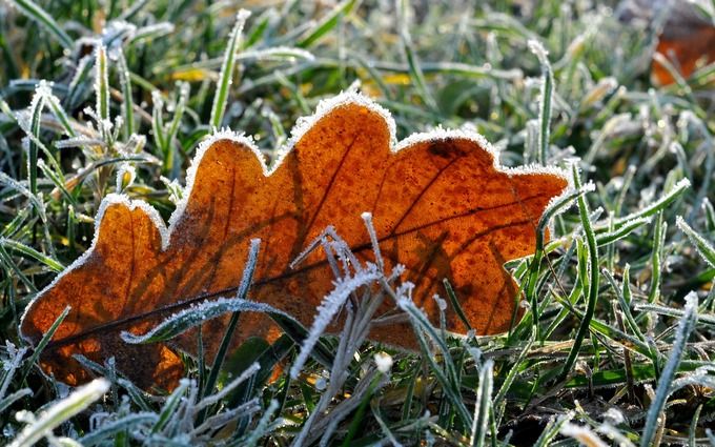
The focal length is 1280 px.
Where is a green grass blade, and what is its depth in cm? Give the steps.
Position in the image: (227, 69)
Edges: (213, 126), (243, 9)
Size in pixels = √((243 − 213)² + (126 − 9)²) = 121 px
Actual size ≈ 2.6 cm
Distance = focal length × actual size ÷ size in pixels = 1280 × 2.6 ÷ 121 = 27.5 cm
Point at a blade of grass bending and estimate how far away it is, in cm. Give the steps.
Position in the image: (592, 281)
Edges: (563, 380), (575, 167)
Size in pixels = √((575 − 563)² + (380 − 167)²) = 213 px
Actual size ≈ 3.7 cm
Distance = focal length × actual size ÷ size in pixels = 1280 × 3.7 ÷ 213 = 22.2 cm
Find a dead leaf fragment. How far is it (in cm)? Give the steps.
Position in the image: (290, 211)
Edges: (25, 312), (559, 174)
Size in pixels = √((559 − 25)² + (312 − 174)²) = 552 px
Actual size ≈ 9.4 cm
Distance = focal length × actual size ÷ size in pixels = 1280 × 9.4 ÷ 552 = 21.8 cm
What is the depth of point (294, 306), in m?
0.220
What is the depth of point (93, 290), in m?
0.217
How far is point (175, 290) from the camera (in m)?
0.218
